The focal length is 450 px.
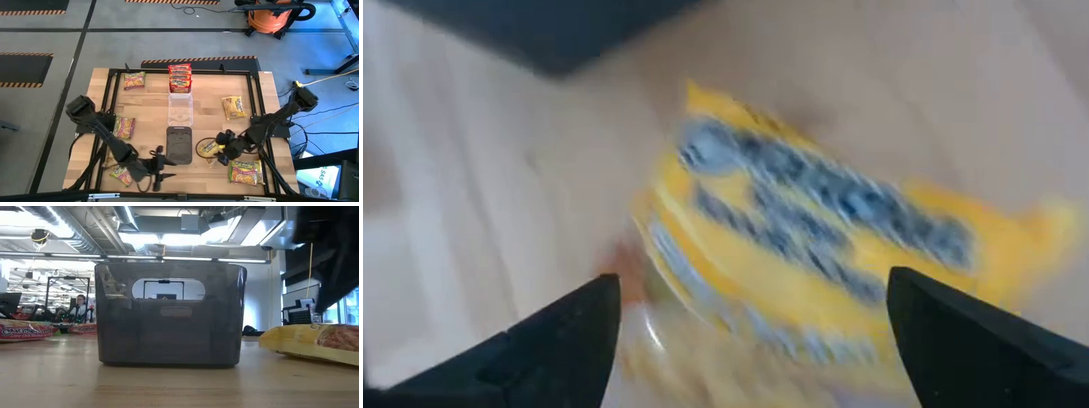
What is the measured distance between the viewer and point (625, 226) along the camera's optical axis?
185 millimetres

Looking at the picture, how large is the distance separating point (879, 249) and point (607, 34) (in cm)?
14.3

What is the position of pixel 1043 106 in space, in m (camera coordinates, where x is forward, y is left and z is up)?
(0.156, -0.107, 0.033)

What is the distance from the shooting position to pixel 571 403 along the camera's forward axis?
0.07m

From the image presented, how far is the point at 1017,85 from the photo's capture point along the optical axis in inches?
6.26

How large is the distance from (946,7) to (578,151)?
15.7 cm

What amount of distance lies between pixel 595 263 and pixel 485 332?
0.203 ft

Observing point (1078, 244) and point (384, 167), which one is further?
point (384, 167)

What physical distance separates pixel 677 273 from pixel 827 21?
115 mm

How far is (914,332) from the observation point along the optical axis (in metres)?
0.10

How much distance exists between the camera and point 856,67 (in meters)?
0.17

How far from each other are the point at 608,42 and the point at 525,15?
0.04 meters

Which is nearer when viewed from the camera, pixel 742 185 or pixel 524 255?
pixel 742 185

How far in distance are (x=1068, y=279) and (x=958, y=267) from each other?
46 millimetres

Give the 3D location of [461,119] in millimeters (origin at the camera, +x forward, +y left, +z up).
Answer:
(219, 132, 42)

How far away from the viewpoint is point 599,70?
0.668 feet

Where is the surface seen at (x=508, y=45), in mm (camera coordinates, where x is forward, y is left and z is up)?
(183, 89, 65)

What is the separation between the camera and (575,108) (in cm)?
20.4

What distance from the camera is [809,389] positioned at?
5.65 inches

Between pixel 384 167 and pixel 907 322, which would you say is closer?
pixel 907 322

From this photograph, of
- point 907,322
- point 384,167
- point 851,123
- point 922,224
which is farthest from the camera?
point 384,167

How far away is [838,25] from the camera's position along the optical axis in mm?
179

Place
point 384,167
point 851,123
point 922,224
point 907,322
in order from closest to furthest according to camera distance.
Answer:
1. point 907,322
2. point 922,224
3. point 851,123
4. point 384,167
